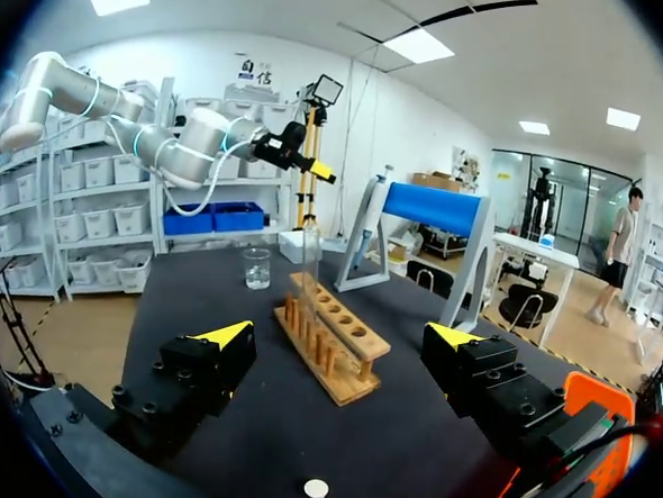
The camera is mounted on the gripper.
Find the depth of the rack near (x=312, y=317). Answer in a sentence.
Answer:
Measured from the camera, the rack near (x=312, y=317) is 0.32 m away.
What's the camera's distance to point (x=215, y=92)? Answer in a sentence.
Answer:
The picture puts point (x=215, y=92) at a depth of 1.77 m.
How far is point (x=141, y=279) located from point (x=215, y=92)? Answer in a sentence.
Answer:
The distance from point (x=141, y=279) to point (x=215, y=92) is 1.85 m.
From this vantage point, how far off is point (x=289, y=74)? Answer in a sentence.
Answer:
The distance between the lens and point (x=289, y=74) is 2.07 m.
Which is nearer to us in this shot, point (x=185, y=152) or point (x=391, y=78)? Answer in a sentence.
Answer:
In the comparison between point (x=185, y=152) and point (x=391, y=78), the closer to the camera is point (x=185, y=152).
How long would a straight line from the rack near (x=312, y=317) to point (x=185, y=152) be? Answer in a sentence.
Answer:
Measured in 3D, the distance from the rack near (x=312, y=317) to point (x=185, y=152) is 0.40 m.
